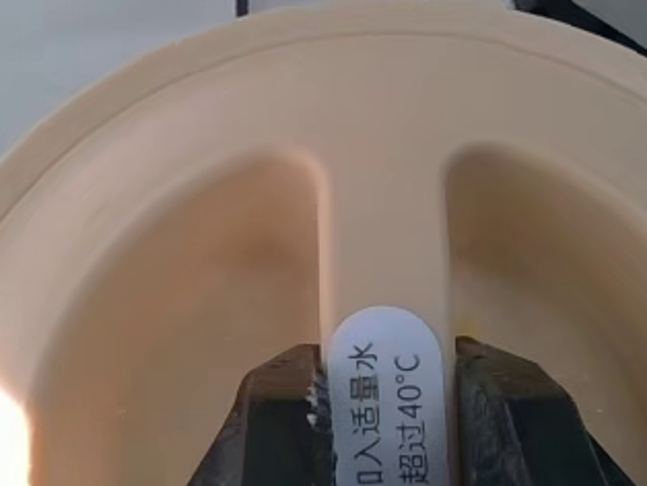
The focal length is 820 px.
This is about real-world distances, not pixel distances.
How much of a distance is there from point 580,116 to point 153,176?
0.059 metres

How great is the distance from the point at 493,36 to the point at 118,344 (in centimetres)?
6.9

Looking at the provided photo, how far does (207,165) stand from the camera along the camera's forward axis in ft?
0.369

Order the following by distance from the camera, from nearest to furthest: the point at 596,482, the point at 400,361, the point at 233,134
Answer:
1. the point at 596,482
2. the point at 400,361
3. the point at 233,134

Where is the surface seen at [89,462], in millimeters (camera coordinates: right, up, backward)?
(-31, -29, -105)

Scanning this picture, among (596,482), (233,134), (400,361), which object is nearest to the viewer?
(596,482)

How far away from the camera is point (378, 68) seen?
0.116m

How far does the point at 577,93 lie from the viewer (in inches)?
4.55

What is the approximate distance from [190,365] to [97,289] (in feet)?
0.062

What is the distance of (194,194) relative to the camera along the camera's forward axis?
4.43 inches

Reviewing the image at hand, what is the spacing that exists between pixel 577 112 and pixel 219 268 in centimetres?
5.4

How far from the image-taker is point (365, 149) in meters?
0.109

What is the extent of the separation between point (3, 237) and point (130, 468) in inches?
1.43

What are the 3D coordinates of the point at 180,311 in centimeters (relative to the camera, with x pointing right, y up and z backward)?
(-2.1, -1.0, -11.6)

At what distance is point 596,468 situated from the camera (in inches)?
2.77

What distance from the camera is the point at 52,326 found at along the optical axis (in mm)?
101

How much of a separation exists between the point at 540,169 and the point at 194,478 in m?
0.063

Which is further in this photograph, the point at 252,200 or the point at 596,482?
the point at 252,200

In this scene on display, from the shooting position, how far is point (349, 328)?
3.71 inches

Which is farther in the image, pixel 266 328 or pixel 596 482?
pixel 266 328

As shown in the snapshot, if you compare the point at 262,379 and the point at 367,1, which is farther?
the point at 367,1

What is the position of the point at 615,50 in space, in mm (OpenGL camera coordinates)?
(42, 28, -120)

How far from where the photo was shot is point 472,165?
0.364ft
